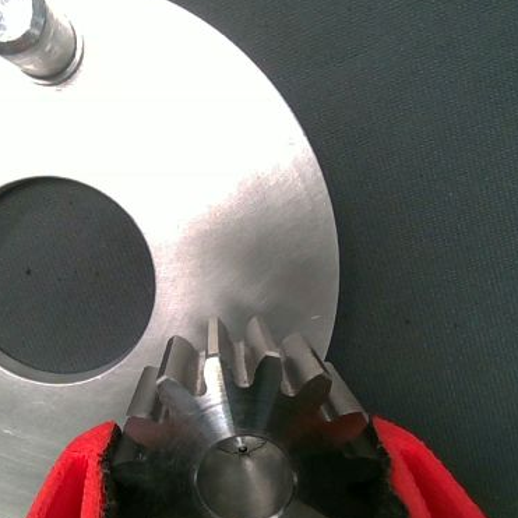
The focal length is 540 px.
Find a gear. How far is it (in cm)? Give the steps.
Location: (233, 425)
Opposite edges: (129, 416), (348, 496)
Span in the image = √((348 - 129)² + (496 - 416)²) = 233 px
True span ≈ 3.6 cm
Depth = focal length × true span / span in the image = 540 × 3.6 / 233 = 8.3 cm
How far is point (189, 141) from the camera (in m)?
0.118
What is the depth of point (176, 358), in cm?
8.7
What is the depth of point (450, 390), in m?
0.136
